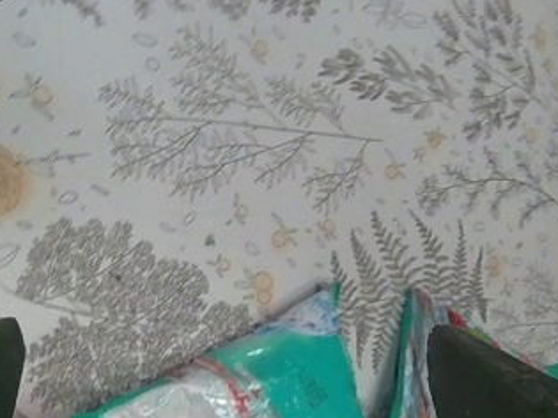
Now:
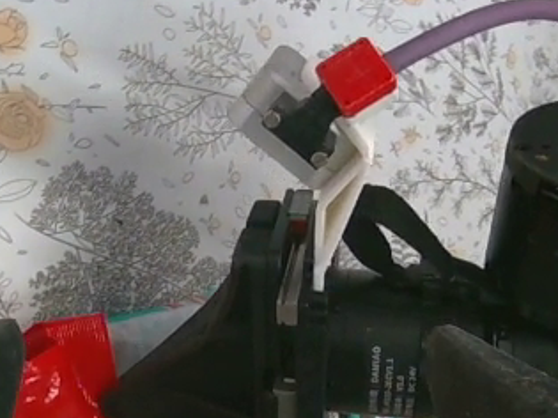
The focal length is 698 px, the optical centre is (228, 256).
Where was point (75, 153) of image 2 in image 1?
[59, 209]
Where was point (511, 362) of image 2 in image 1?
on the gripper
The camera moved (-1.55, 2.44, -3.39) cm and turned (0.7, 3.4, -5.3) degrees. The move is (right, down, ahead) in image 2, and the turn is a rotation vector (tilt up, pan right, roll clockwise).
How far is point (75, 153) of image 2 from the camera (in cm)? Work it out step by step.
Same point in image 1: (59, 209)
Lens distortion: small
With the camera's turn undone = (59, 209) rotated by (-0.7, -3.4, 5.3) degrees = (19, 199)
Disparity in x = 19 − 75 = -56 px
Pixels from centre = 19 − 228 = -209 px
Depth = (focal length × move right − pixels from centre × move ahead) ÷ disparity = (698 × (-1.55) − (-209) × (-3.39)) ÷ (-56) = (-1081.9 − 708.51) ÷ (-56) = -1790.41 ÷ (-56) = 32.0 cm
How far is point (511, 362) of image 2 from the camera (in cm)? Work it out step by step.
Same point in image 1: it moves with the camera, so can't triangulate
Depth ≈ 11.8 cm
